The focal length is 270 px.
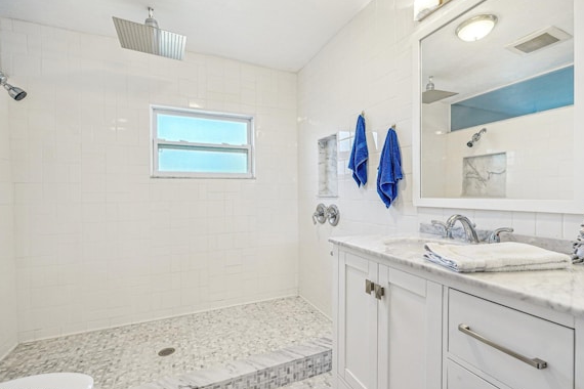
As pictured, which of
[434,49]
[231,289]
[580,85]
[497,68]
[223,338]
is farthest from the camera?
[231,289]

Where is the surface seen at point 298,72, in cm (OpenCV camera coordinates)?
(8, -139, 311)

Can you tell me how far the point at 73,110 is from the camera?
7.82 ft

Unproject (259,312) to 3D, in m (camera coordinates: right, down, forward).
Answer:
(-0.31, 1.17, 2.72)

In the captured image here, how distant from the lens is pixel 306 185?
2.94 metres

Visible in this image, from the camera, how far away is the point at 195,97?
274cm

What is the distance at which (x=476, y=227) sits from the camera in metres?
1.26

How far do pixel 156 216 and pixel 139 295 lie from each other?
74 centimetres

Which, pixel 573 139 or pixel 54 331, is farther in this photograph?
pixel 54 331

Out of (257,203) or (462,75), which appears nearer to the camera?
(462,75)

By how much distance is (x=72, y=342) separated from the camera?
2.25 m

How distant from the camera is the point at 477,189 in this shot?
127cm

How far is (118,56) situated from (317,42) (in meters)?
1.78

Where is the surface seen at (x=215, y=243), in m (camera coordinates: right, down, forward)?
(-0.77, 0.50, 2.83)

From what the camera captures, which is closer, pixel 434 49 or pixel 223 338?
pixel 434 49

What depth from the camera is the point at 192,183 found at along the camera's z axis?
2743 millimetres

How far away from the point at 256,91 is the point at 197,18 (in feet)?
2.93

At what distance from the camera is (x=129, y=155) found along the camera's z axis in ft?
8.34

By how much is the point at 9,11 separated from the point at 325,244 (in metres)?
3.08

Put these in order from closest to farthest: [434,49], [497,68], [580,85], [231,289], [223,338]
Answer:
[580,85] < [497,68] < [434,49] < [223,338] < [231,289]

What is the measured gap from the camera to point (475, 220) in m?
1.27

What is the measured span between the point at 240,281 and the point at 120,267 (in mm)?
1101

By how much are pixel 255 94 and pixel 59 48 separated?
5.41ft
